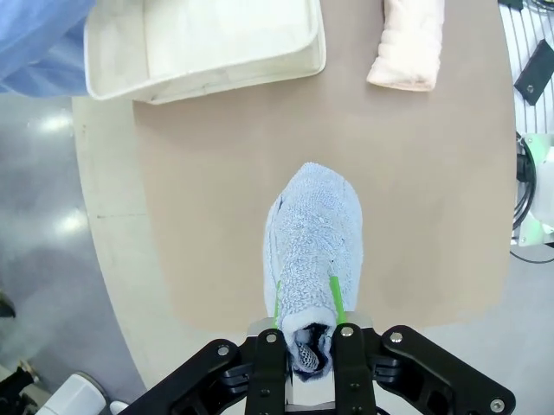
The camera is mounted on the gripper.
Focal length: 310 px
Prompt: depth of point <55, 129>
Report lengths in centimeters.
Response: 149.6

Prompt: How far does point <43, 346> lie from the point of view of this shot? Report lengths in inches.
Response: 83.8

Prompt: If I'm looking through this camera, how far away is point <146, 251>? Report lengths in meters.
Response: 1.550

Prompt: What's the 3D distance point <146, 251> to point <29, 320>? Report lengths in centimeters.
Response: 179.6

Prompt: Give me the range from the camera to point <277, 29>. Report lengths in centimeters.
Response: 38.7

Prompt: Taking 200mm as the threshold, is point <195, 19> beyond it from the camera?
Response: yes

